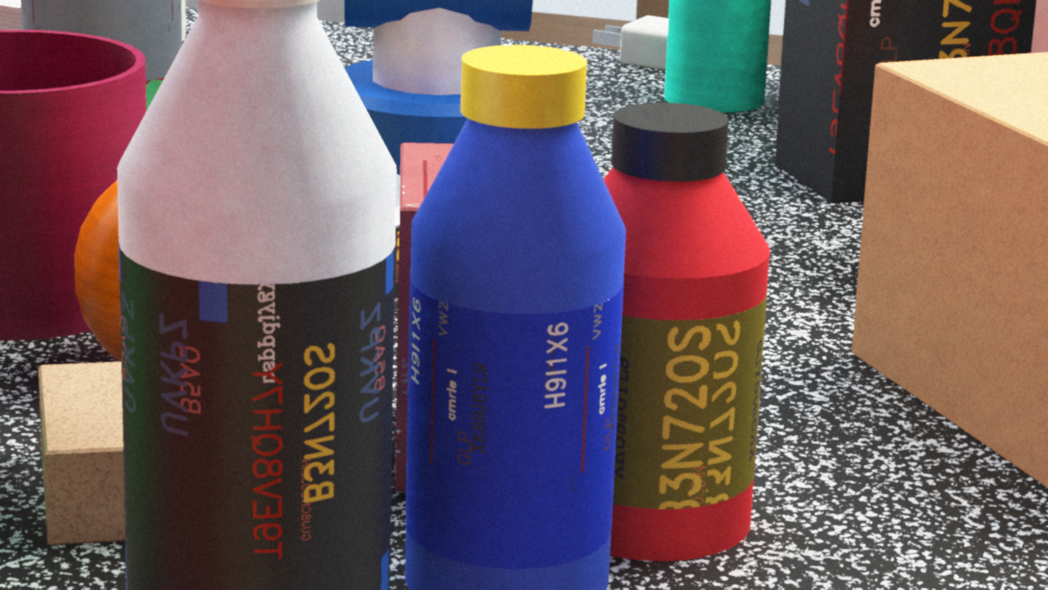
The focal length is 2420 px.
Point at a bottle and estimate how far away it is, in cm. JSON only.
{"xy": [684, 337], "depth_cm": 61.8}
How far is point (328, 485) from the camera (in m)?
0.54
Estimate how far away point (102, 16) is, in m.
1.02
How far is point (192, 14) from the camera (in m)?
1.24
